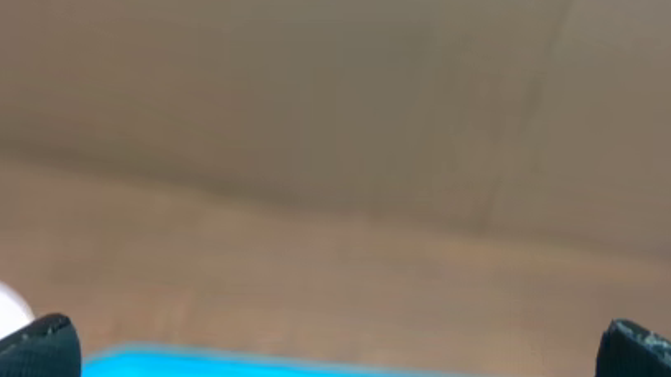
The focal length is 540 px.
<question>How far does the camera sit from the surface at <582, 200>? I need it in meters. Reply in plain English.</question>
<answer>I'd say 0.675 meters.</answer>
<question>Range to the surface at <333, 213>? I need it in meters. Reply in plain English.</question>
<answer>The surface at <333, 213> sits about 0.640 meters away.</answer>
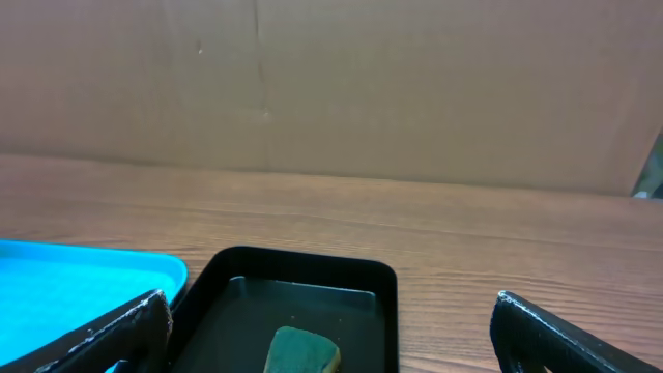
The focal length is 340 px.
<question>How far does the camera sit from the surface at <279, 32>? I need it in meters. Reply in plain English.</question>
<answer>I'd say 0.531 meters.</answer>
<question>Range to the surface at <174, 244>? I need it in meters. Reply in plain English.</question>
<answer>The surface at <174, 244> sits about 0.432 meters away.</answer>
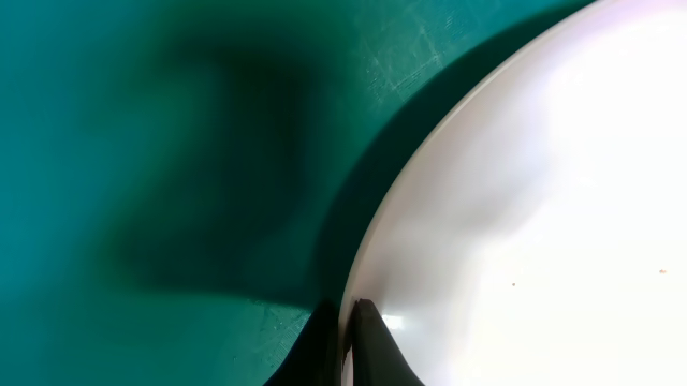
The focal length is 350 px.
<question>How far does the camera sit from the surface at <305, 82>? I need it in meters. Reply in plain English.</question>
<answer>I'd say 0.085 meters.</answer>
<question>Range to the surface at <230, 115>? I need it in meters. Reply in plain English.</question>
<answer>The surface at <230, 115> sits about 0.086 meters away.</answer>
